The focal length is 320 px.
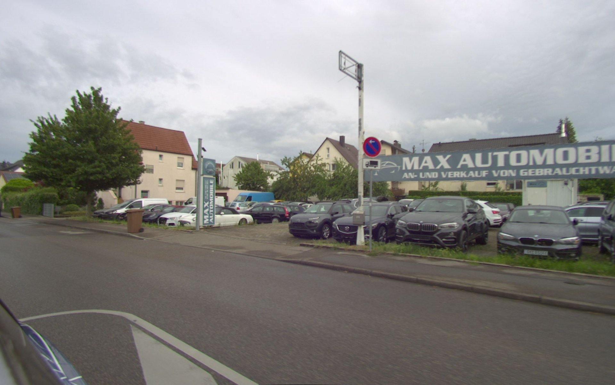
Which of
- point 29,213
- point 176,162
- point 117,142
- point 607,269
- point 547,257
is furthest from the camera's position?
point 176,162

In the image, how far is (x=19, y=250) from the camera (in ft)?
33.3

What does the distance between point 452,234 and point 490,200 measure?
71.4 feet

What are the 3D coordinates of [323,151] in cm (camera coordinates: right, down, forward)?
(287, -523, 4304)

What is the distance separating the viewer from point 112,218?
20.6 m

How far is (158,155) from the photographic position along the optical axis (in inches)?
1502

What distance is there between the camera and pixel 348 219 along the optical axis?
11388mm

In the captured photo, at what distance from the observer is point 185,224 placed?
16873mm

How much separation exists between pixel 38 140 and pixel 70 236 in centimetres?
1146

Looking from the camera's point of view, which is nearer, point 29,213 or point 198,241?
point 198,241

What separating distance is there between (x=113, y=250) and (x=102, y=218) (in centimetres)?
1513

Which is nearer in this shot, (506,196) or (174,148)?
(506,196)

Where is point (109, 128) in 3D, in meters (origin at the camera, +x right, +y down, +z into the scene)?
(-13.25, -4.18, 21.93)

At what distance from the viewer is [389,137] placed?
9.16m

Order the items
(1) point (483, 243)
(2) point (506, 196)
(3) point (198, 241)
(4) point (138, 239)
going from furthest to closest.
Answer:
1. (2) point (506, 196)
2. (4) point (138, 239)
3. (3) point (198, 241)
4. (1) point (483, 243)

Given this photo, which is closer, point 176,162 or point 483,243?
point 483,243

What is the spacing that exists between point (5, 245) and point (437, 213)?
573 inches

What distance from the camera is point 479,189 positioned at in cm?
3485

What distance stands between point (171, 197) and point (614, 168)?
39941 mm

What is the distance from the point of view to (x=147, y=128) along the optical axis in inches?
1605

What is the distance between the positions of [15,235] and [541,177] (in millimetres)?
20473

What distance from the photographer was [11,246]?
35.7ft

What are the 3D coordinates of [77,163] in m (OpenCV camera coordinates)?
(-14.83, -1.81, 21.06)
